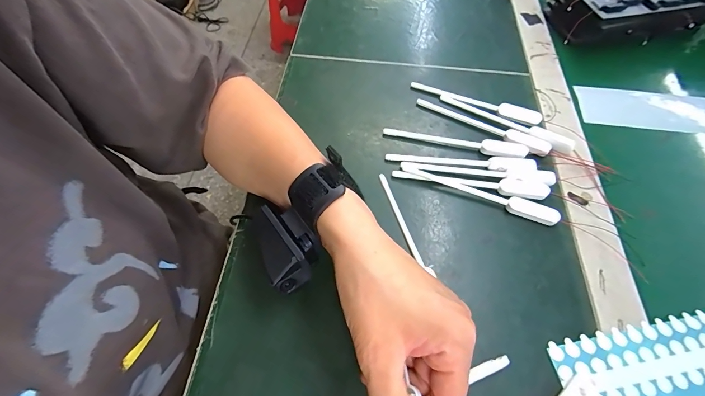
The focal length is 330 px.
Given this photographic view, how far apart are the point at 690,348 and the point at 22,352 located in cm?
43.6

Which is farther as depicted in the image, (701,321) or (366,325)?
(701,321)

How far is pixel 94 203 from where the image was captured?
21.7cm

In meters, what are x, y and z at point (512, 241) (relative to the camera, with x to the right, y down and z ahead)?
(0.142, 0.038, 0.294)

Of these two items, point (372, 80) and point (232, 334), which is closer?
point (232, 334)

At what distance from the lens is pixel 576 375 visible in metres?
0.240

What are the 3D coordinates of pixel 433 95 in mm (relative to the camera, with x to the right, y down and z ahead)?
(92, -117, 380)

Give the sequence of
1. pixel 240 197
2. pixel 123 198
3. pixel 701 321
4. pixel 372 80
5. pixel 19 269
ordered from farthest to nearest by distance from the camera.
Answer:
pixel 240 197
pixel 372 80
pixel 701 321
pixel 123 198
pixel 19 269

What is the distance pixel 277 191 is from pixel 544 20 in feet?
1.495

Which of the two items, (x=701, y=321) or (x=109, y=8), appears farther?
(x=701, y=321)

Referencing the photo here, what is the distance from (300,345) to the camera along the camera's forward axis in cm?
25.2

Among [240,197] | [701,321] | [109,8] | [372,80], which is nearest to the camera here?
[109,8]

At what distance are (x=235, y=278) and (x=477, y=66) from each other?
36.7 cm

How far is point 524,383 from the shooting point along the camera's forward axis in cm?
23.7

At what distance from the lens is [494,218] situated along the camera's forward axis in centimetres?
30.8

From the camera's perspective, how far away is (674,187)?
31.7 centimetres

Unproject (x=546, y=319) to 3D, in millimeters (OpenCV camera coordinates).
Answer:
(152, 95, 260)

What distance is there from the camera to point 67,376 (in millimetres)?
195

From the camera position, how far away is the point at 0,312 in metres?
0.163

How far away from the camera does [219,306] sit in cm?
26.2

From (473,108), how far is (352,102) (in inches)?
5.30

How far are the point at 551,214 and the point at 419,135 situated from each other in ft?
0.477

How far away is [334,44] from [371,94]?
0.316 feet
